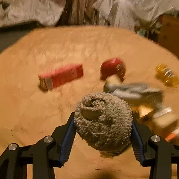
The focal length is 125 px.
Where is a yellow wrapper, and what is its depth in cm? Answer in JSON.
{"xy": [167, 75], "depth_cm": 39.3}
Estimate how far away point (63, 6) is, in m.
1.86
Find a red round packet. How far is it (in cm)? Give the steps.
Pixel: (113, 69)
Opposite edges: (100, 69), (125, 69)
Size in pixels = 125 − 100 = 25 px
Physical size ≈ 7.7 cm
Depth = focal length × physical size / size in pixels = 125 × 7.7 / 25 = 38.5 cm
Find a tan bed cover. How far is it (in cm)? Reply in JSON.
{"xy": [10, 93], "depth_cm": 30.5}
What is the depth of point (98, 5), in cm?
200.0
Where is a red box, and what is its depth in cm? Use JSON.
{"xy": [60, 77], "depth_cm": 34.8}
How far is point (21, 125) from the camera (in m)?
0.22
